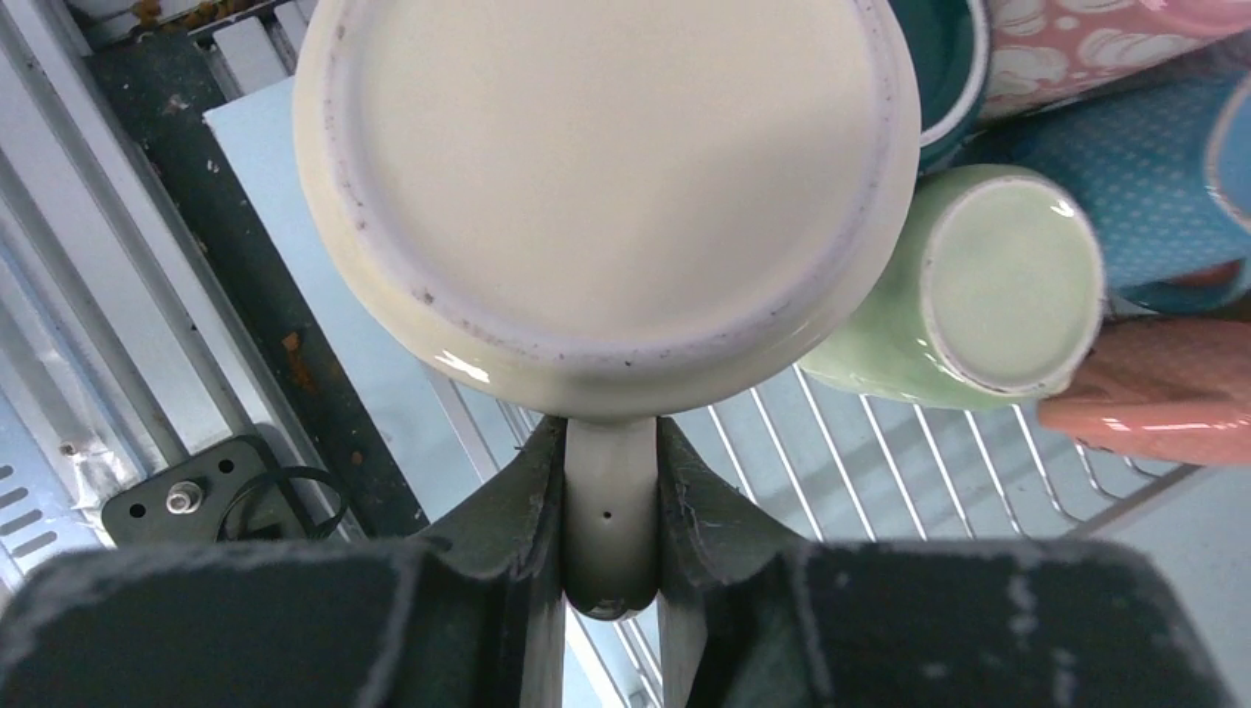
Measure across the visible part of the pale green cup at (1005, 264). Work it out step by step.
Actual size ≈ 8.3 cm
Edges: (914, 401), (1057, 188)
Size in pixels = √((1057 − 914)² + (401 − 188)²) = 257 px
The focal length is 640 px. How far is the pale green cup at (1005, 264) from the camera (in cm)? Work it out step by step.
Distance = focal length × actual size ÷ size in pixels = 640 × 8.3 ÷ 257 = 20.7 cm
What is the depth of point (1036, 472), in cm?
36.1
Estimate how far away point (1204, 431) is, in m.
0.24
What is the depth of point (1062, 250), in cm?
20.7
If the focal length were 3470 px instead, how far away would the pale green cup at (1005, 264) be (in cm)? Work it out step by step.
Distance = focal length × actual size ÷ size in pixels = 3470 × 8.3 ÷ 257 = 112.1 cm
